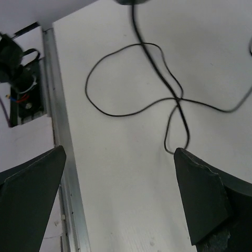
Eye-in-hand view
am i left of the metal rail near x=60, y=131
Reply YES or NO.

NO

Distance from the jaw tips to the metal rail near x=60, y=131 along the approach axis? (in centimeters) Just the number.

21.5

